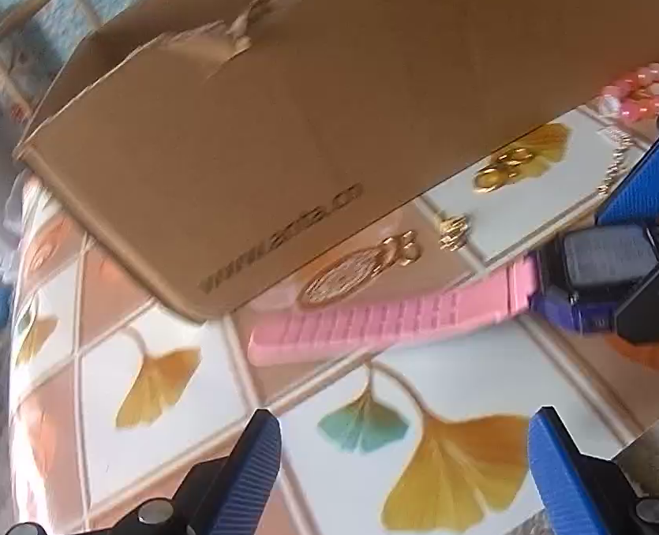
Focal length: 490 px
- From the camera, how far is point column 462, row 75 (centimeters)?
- It's about 18.1 cm away.
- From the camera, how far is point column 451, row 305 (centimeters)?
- It's about 16.4 cm away.
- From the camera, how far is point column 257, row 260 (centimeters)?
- It's about 20.7 cm away.
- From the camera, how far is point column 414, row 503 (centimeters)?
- It's about 12.8 cm away.
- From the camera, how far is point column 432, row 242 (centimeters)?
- It's about 19.0 cm away.
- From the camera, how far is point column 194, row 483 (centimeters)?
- It's about 8.7 cm away.
